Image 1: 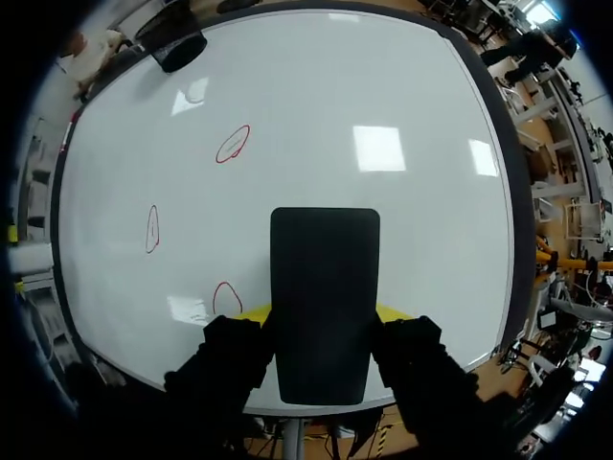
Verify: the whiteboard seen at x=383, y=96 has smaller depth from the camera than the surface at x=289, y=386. nope
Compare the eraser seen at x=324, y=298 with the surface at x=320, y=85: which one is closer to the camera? the eraser seen at x=324, y=298
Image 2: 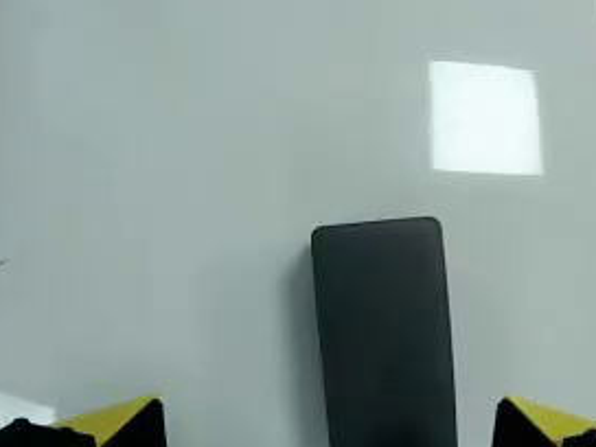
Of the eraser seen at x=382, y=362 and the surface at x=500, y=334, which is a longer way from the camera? the surface at x=500, y=334
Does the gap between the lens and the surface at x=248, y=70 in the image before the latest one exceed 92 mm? yep
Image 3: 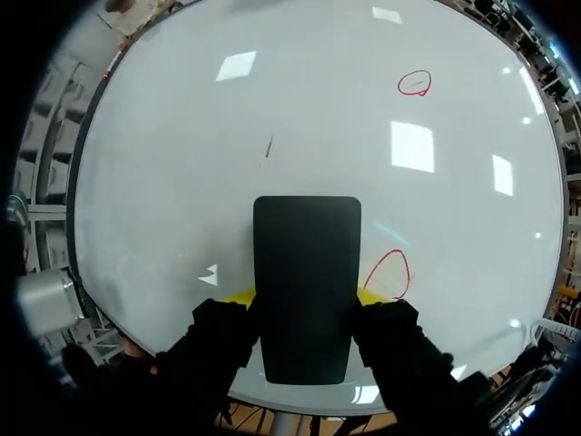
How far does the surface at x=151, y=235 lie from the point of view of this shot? about 132 mm
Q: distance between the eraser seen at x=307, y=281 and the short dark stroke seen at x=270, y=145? about 86 mm
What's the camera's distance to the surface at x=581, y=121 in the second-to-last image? about 195 mm
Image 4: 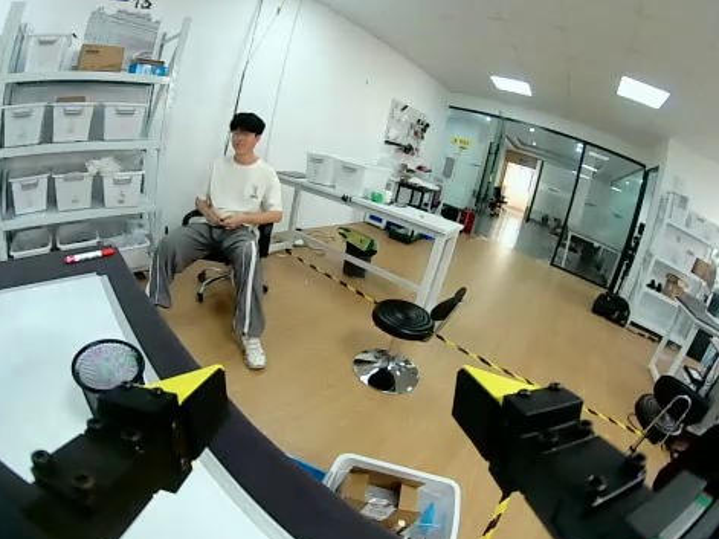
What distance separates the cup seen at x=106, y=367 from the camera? about 255 mm
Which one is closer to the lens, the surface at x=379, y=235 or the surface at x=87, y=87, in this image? the surface at x=87, y=87
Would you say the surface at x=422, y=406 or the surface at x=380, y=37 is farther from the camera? the surface at x=380, y=37
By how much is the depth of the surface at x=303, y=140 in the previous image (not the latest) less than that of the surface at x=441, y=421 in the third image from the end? 31 mm
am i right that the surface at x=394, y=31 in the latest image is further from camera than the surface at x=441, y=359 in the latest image yep
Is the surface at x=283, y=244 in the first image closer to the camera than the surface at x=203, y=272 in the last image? yep
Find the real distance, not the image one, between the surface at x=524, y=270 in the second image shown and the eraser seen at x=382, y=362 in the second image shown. about 87 mm
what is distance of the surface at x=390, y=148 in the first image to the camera about 175 mm
